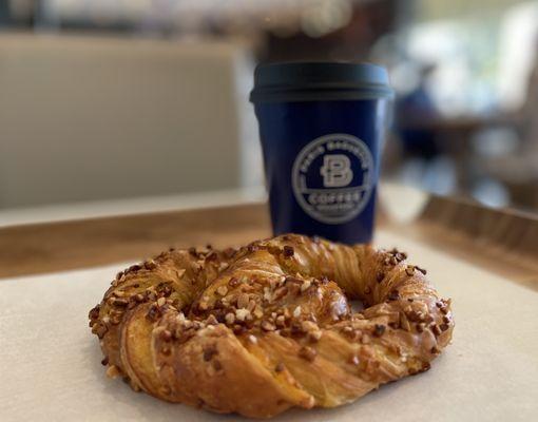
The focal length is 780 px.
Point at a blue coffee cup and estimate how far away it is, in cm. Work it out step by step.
Position in the image: (322, 145)
Edges: (315, 62), (328, 237)
Size in pixels = √((328 - 315)² + (237 - 62)²) = 175 px
True size ≈ 11.0 cm
Distance from the camera = focal length × true size / size in pixels = 780 × 11.0 / 175 = 49.0 cm
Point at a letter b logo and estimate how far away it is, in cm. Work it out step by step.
Position in the image: (337, 171)
Edges: (335, 154), (338, 187)
Size in pixels = √((338 - 335)² + (187 - 154)²) = 33 px
True size ≈ 2.0 cm
Distance from the camera = focal length × true size / size in pixels = 780 × 2.0 / 33 = 47.3 cm
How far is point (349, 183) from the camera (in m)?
0.49
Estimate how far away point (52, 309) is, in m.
0.44
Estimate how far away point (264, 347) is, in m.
0.35
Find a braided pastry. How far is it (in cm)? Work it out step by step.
Position in the image: (270, 324)
Edges: (93, 330), (450, 318)
Size in pixels = √((450 - 93)² + (330 - 318)²) = 357 px
True size ≈ 16.9 cm
Distance from the camera = focal length × true size / size in pixels = 780 × 16.9 / 357 = 36.9 cm
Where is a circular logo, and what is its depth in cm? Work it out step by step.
Position in the image: (333, 177)
Edges: (321, 222), (345, 134)
Size in pixels = √((345 - 321)² + (222 - 134)²) = 91 px
True size ≈ 5.7 cm
Distance from the camera = focal length × true size / size in pixels = 780 × 5.7 / 91 = 48.9 cm
